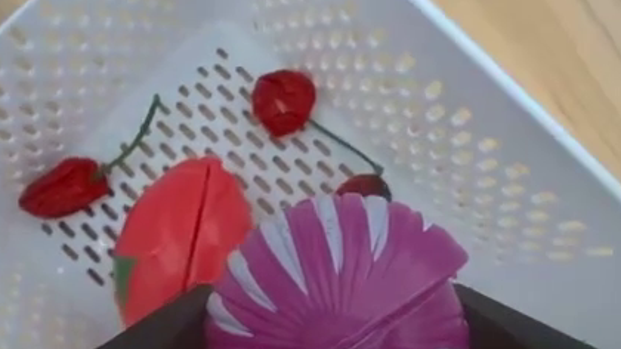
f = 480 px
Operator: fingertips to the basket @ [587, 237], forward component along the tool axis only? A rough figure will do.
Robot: 0.04m.
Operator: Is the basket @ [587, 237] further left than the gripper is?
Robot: No.
